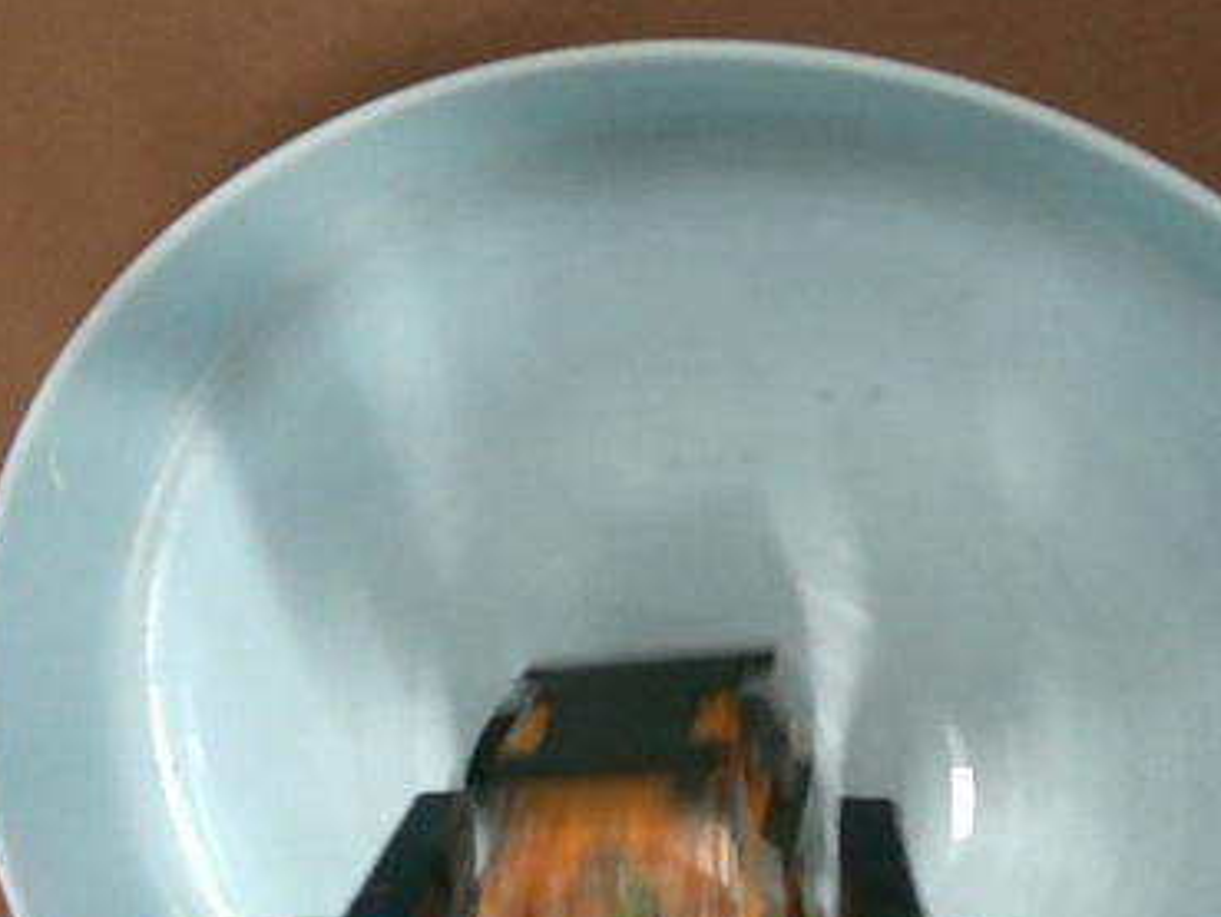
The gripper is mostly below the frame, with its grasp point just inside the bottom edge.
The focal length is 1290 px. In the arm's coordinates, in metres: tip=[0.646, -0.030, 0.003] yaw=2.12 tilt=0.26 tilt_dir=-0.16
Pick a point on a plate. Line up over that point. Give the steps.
Plate: pixel (858, 362)
Going straight down, the gripper lands at: (651, 910)
Offset right in the image ≈ 0.026 m
Offset up in the image ≈ 0.072 m
Image right, in the arm's axes = (cos(yaw), sin(yaw)) = (cos(2.12), sin(2.12)) = (-0.522, 0.853)
Image up, in the arm's axes = (-sin(yaw), cos(yaw)) = (-0.853, -0.522)
Move = offset right * image right + offset up * image up = 0.026 * (-0.522, 0.853) + 0.072 * (-0.853, -0.522) = (-0.075, -0.015) m
Target = tip + move = (0.646, -0.030) + (-0.075, -0.015) = (0.571, -0.045) m
Length of the move = sqrt((-0.075)^2 + (-0.015)^2) = 0.076 m
Lined up already (within 0.02 m)? 0.076 >= 0.02, so no
